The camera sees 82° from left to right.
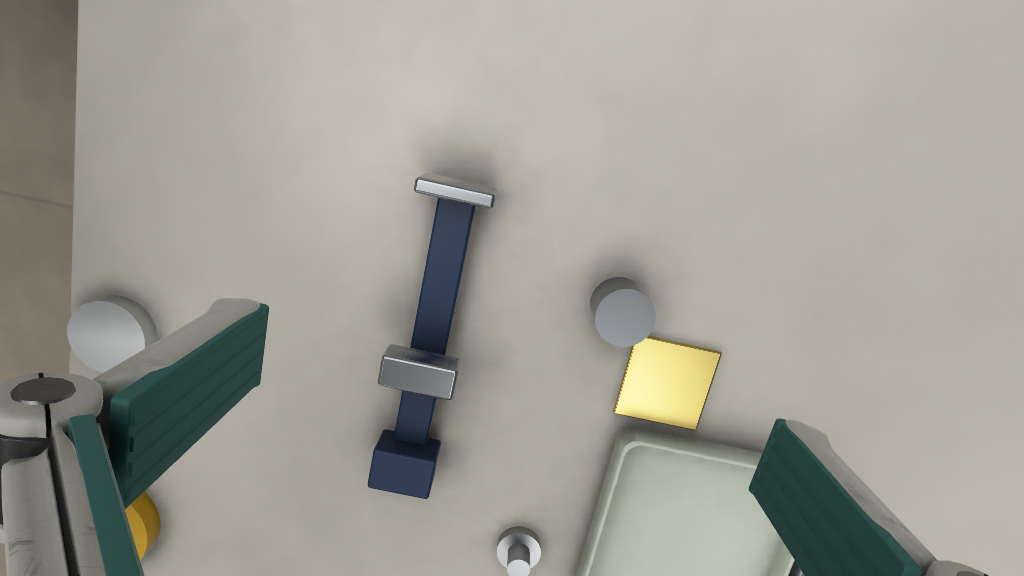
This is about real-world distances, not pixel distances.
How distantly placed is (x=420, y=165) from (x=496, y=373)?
127mm

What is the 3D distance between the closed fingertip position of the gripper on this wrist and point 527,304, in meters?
0.172

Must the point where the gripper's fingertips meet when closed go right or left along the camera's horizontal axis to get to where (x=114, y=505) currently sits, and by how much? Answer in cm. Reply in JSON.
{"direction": "left", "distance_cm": 5.8}

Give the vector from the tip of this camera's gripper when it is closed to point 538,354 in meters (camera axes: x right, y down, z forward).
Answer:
(0.014, 0.007, 0.178)

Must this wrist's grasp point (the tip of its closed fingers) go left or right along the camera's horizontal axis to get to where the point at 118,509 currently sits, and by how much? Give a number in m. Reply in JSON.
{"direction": "left", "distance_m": 0.057}

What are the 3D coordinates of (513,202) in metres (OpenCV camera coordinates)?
(0.001, -0.047, 0.325)

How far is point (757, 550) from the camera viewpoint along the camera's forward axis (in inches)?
14.81

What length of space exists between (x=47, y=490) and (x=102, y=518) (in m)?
0.017

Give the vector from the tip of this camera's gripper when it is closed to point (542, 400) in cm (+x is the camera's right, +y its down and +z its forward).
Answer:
(1.6, 3.6, 18.6)

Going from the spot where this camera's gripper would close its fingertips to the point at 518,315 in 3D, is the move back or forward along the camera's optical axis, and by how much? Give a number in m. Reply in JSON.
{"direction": "forward", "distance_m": 0.172}

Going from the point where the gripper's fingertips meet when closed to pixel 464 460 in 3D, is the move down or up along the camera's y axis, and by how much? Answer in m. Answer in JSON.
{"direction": "down", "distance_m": 0.075}

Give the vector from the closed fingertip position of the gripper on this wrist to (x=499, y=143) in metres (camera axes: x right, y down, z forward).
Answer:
(-0.008, -0.109, 0.148)

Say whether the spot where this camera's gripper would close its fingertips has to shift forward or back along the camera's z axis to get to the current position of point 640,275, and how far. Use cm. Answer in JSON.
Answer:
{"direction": "forward", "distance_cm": 16.5}

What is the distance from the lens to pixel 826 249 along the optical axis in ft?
1.079

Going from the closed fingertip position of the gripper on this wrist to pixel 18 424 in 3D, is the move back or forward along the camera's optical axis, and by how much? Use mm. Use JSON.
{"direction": "back", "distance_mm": 74}

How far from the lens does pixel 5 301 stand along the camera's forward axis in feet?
3.633

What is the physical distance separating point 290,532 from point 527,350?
0.197 metres

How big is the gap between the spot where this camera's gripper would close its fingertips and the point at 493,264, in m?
0.171

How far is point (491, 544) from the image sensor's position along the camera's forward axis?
1.254 feet

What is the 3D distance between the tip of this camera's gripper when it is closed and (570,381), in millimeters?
187
